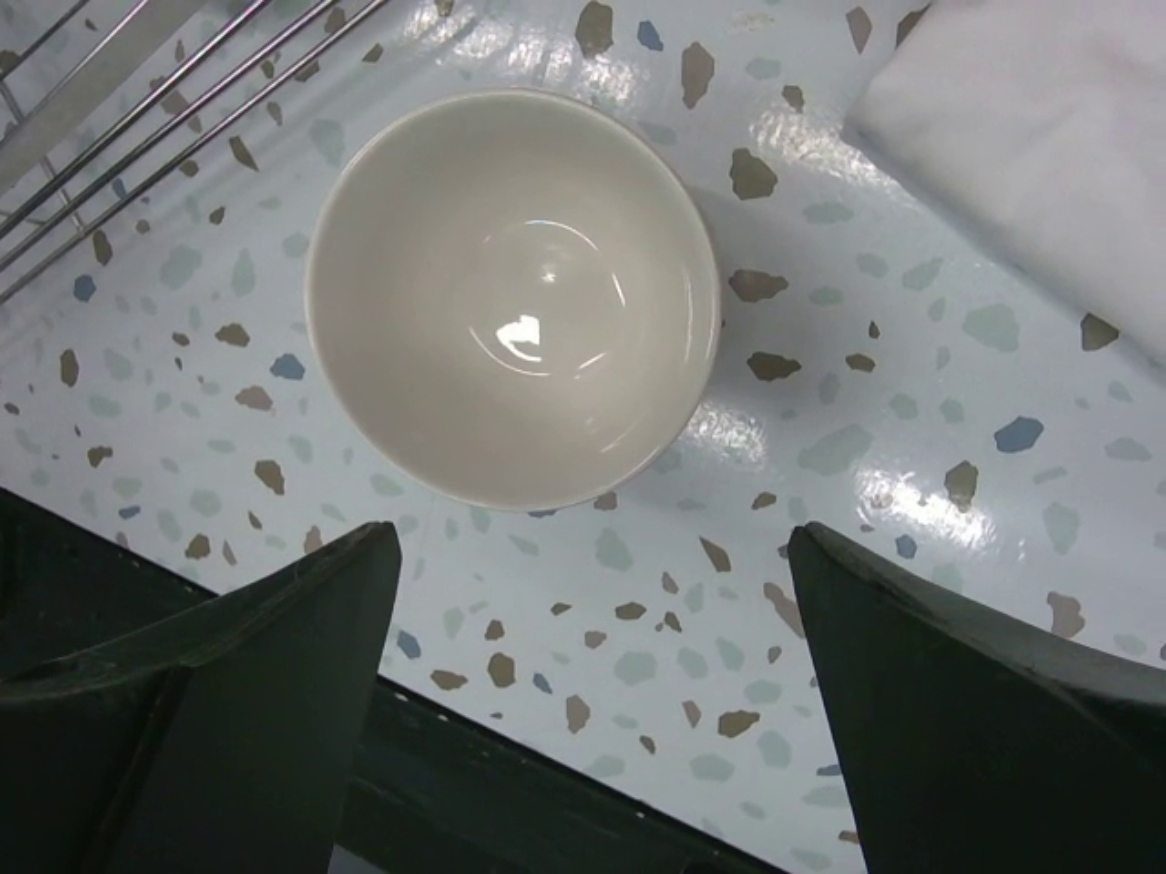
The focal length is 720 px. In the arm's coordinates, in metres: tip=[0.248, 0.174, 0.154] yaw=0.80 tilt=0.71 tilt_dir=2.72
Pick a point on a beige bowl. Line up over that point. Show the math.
Beige bowl: at (512, 294)
Going straight down, the gripper lands at: (651, 467)
Gap right in the picture ~ -0.062 m
Gap up in the picture ~ 0.048 m
Picture right, in the arm's axes = (cos(yaw), sin(yaw)) = (cos(0.80), sin(0.80)) = (0.697, 0.717)
Picture up, in the arm's axes = (-sin(yaw), cos(yaw)) = (-0.717, 0.697)
Move = gap right * picture right + gap up * picture up = -0.062 * (0.697, 0.717) + 0.048 * (-0.717, 0.697) = (-0.078, -0.011) m
Target = tip + move = (0.248, 0.174) + (-0.078, -0.011) = (0.170, 0.163) m
Length of the move = sqrt((-0.078)**2 + (-0.011)**2) = 0.079 m
Lined up already (within 0.02 m)? 0.079 >= 0.02, so no
